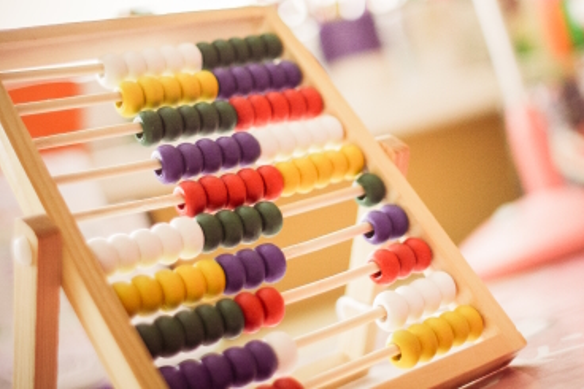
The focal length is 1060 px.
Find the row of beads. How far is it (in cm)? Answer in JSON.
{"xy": [202, 280], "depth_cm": 78.8}
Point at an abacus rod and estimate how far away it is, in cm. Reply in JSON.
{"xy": [67, 103], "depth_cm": 85.8}
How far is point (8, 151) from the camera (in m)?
0.771
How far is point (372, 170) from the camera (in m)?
0.925
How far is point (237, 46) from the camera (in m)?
0.945
